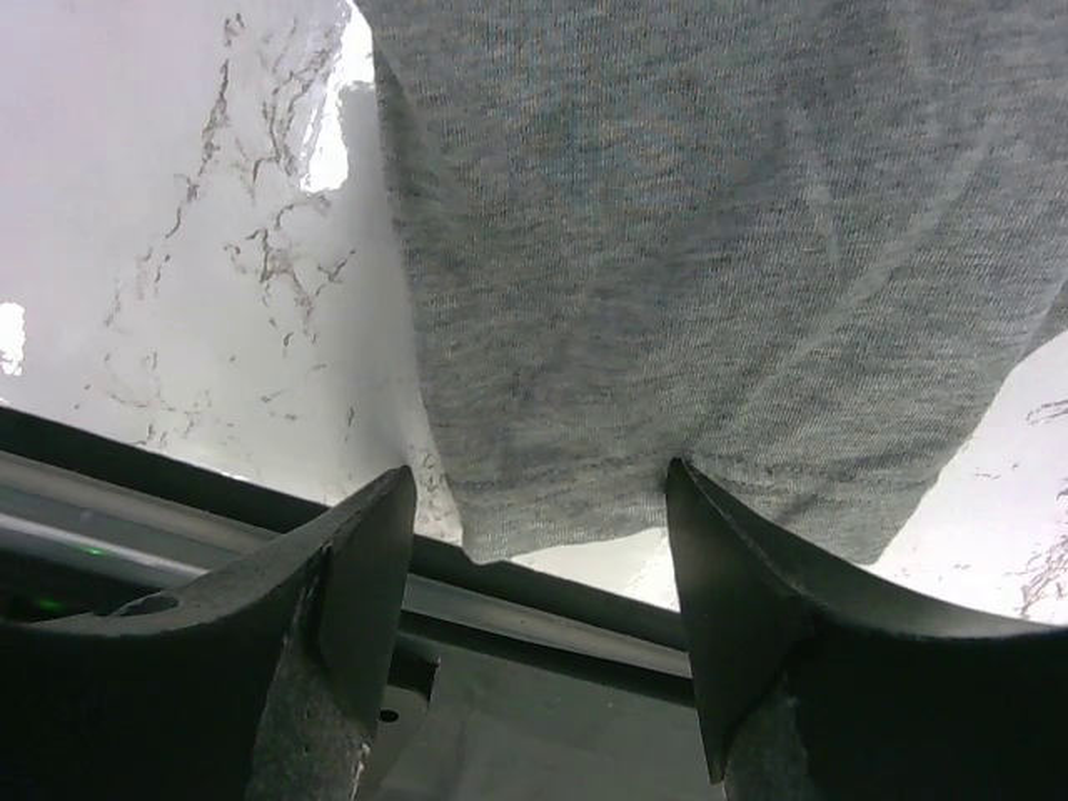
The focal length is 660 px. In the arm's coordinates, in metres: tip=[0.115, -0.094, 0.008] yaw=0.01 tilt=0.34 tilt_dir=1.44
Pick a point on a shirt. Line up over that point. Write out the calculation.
Shirt: pixel (701, 249)
Where the gripper would land: (535, 484)
Offset right in the image: about 0.031 m
Offset up in the image: about 0.056 m
Image right, in the arm's axes = (cos(yaw), sin(yaw)) = (cos(0.01), sin(0.01)) = (1.000, 0.010)
Image up, in the arm's axes = (-sin(yaw), cos(yaw)) = (-0.010, 1.000)
Move = offset right * image right + offset up * image up = 0.031 * (1.000, 0.010) + 0.056 * (-0.010, 1.000) = (0.030, 0.056) m
Target = tip + move = (0.115, -0.094) + (0.030, 0.056) = (0.145, -0.038) m
Distance to move = sqrt(0.030^2 + 0.056^2) = 0.064 m
Lined up to begin with (within 0.02 m)? 0.064 >= 0.02, so no
